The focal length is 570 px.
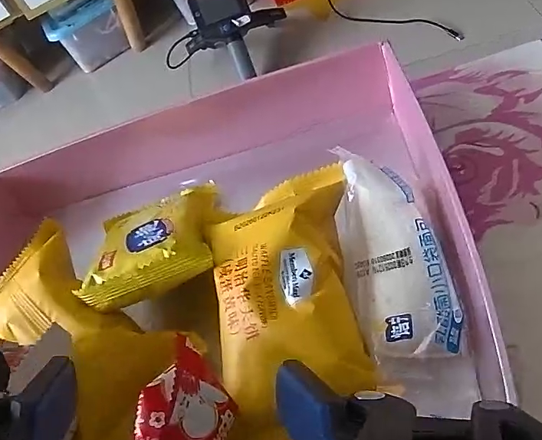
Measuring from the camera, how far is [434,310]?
0.202m

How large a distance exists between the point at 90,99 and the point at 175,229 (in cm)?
89.0

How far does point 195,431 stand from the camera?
0.181m

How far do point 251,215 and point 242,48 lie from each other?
2.180ft

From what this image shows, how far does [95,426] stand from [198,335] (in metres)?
0.059

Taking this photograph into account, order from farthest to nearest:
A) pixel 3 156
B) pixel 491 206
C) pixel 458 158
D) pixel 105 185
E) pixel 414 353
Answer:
1. pixel 3 156
2. pixel 105 185
3. pixel 458 158
4. pixel 491 206
5. pixel 414 353

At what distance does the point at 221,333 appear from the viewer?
0.235 meters

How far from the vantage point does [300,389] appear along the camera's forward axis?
0.107m

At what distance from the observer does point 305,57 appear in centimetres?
90.7

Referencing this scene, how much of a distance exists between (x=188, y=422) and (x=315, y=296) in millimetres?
67

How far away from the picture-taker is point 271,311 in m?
0.213

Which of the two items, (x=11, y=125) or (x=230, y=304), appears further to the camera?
(x=11, y=125)

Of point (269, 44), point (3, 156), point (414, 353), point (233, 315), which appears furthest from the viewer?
point (3, 156)

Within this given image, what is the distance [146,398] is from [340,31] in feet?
2.758

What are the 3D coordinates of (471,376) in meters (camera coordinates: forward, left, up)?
(0.194, -0.075, -0.056)

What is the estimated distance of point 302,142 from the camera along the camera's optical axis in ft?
1.037

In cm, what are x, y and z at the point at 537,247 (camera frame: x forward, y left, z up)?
(23.5, -12.0, -1.1)

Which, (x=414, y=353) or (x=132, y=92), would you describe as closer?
(x=414, y=353)

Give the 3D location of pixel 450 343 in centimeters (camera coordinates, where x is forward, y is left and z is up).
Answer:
(19.8, -6.6, -4.4)

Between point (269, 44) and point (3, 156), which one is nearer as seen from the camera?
point (269, 44)

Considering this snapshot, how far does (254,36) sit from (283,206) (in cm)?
80.9

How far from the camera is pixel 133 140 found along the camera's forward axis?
31.7 centimetres

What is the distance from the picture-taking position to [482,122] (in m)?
0.288
